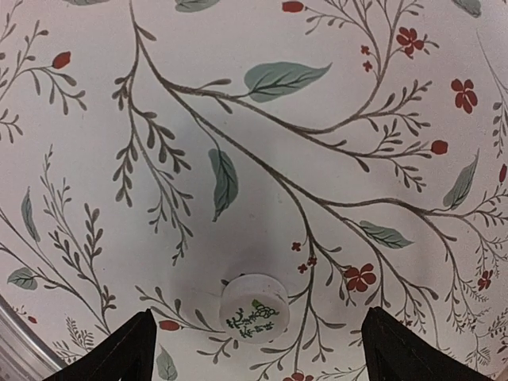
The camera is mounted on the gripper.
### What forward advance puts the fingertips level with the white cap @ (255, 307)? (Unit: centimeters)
Approximately 0.6 centimeters.

